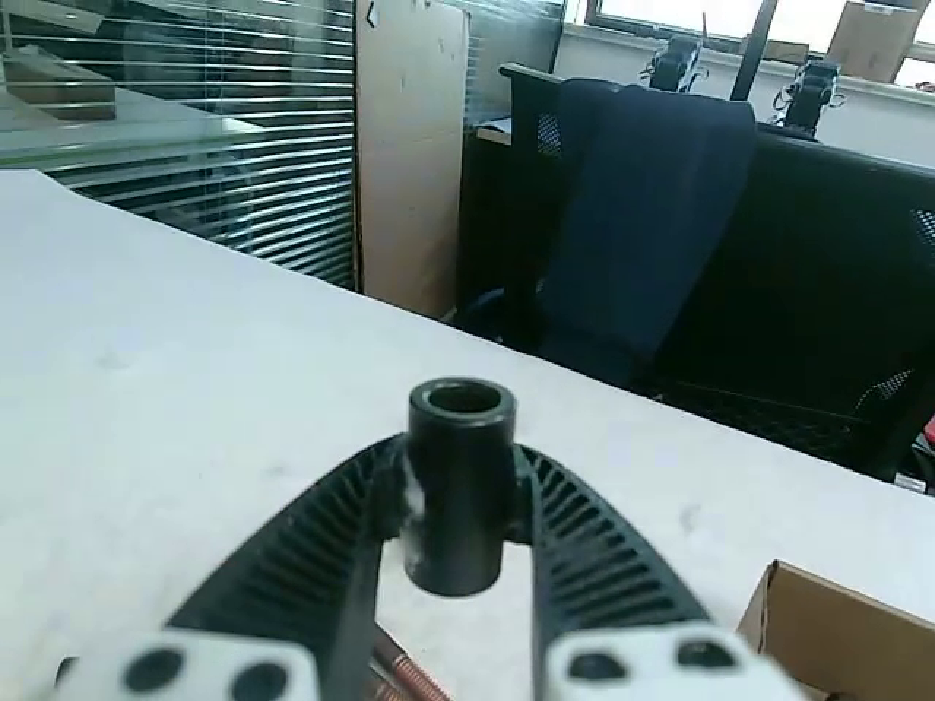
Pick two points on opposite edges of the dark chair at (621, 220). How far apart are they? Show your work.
Actual size ≈ 14.4 cm
Edges: (566, 198), (709, 257)
Size in pixels = √((709 − 566)² + (257 − 198)²) = 155 px
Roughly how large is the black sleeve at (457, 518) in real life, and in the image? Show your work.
Actual size ≈ 4.3 cm
Edges: (454, 597), (465, 376)
Size in pixels = √((465 − 454)² + (597 − 376)²) = 221 px
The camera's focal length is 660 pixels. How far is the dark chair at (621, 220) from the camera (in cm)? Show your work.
Depth = focal length × actual size ÷ size in pixels = 660 × 14.4 ÷ 155 = 61.3 cm
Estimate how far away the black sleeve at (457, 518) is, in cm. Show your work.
Depth = focal length × actual size ÷ size in pixels = 660 × 4.3 ÷ 221 = 12.8 cm
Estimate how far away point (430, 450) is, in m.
0.12
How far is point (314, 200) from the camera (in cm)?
153.8
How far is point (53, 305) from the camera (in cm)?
49.0
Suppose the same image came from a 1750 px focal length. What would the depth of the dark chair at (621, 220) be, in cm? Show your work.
Depth = focal length × actual size ÷ size in pixels = 1750 × 14.4 ÷ 155 = 162.6 cm
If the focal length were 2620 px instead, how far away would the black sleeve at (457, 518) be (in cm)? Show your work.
Depth = focal length × actual size ÷ size in pixels = 2620 × 4.3 ÷ 221 = 51.0 cm
